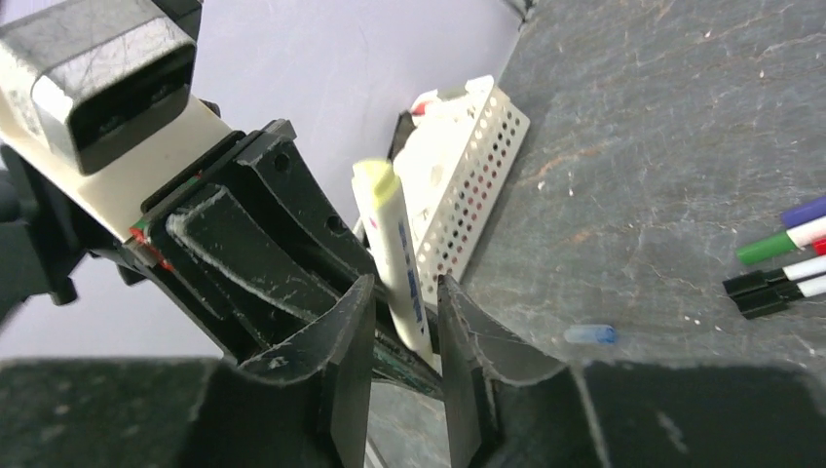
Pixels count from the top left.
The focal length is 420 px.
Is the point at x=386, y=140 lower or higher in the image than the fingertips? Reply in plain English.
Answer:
In the image, the point at x=386, y=140 appears higher than the fingertips.
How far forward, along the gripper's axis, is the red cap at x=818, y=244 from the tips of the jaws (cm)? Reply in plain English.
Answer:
Roughly 7.7 centimetres.
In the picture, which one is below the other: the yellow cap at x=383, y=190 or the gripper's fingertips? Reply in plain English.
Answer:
The gripper's fingertips appear below the yellow cap at x=383, y=190 in the picture.
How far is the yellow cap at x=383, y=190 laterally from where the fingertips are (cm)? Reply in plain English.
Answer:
For the yellow cap at x=383, y=190: 0.6 centimetres to the left.
